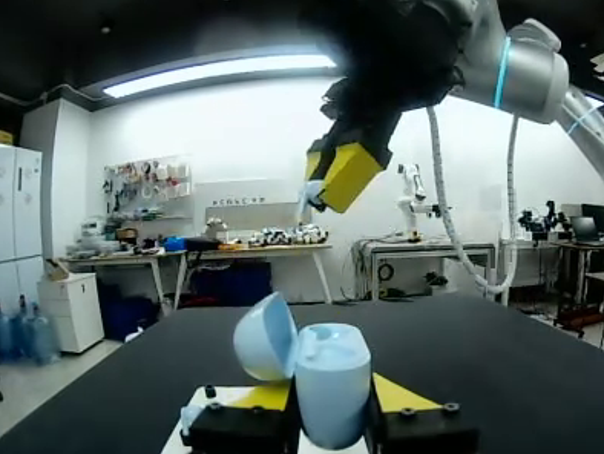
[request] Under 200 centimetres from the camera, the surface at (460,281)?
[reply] no
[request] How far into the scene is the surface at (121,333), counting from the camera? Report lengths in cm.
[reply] Close to 245.7 centimetres.
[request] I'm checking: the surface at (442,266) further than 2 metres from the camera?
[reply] yes
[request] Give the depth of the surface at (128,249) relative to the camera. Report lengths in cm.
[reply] Estimated at 287.5 centimetres.
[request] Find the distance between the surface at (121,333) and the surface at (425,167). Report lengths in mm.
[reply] roughly 3269 millimetres
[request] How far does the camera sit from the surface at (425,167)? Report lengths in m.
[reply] About 3.022 metres.
